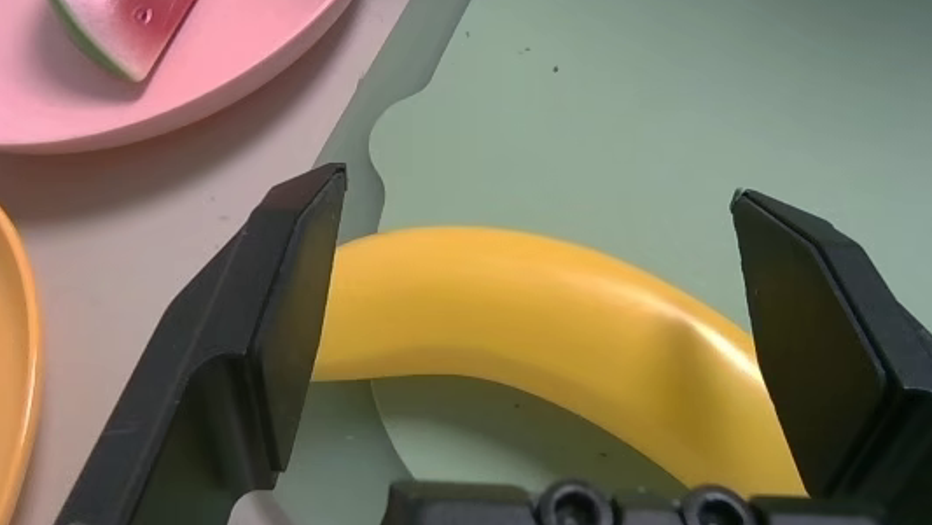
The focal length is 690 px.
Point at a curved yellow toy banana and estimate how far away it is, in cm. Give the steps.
Position in the image: (558, 321)
Opposite edges: (559, 405), (602, 254)
Apparent size = √((602 - 559)² + (405 - 254)²) = 157 px
Real size ≈ 3.5 cm
Depth = focal length × real size / apparent size = 690 × 3.5 / 157 = 15.4 cm
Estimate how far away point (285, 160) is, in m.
0.227
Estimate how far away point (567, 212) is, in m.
0.204
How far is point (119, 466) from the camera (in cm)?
6.6
